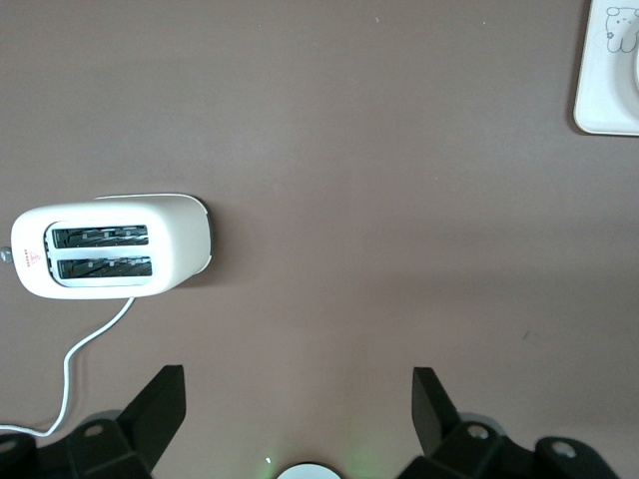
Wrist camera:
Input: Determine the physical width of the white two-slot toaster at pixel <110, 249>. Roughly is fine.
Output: Best guess: 14 cm.
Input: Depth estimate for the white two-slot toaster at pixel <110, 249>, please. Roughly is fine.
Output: Around 53 cm.
